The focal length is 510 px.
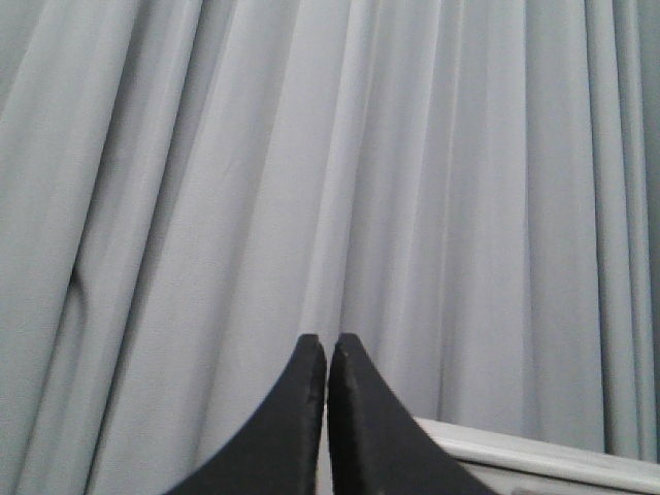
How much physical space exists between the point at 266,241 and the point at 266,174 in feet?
0.323

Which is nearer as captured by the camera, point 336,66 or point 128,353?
point 128,353

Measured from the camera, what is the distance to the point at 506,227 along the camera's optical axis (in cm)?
69.7

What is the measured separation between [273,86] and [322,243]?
0.862ft

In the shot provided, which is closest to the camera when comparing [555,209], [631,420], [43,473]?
[43,473]

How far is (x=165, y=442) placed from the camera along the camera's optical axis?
589 millimetres

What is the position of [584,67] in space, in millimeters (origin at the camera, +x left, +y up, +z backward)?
(-403, 253, -815)

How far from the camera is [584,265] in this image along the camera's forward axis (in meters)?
0.730

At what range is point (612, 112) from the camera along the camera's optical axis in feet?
2.597

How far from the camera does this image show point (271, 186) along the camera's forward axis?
27.83 inches

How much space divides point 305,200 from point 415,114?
0.216 m

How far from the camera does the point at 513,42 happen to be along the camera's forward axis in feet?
2.562

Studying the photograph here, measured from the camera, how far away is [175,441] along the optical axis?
590 mm

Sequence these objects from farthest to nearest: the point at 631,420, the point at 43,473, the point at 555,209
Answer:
the point at 555,209 → the point at 631,420 → the point at 43,473

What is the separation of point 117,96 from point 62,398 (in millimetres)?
396

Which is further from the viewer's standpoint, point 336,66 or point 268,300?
point 336,66

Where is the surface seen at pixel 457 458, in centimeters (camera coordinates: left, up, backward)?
(-7.3, -13.4, -29.6)

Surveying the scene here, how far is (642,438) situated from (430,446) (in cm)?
75.5

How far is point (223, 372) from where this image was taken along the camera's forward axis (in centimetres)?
63.5

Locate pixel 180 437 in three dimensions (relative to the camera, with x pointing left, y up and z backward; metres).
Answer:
(0.173, -0.243, -0.592)

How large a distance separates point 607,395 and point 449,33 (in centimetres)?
58.1

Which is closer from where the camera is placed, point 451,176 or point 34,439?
point 34,439

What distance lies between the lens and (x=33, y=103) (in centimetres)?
66.2
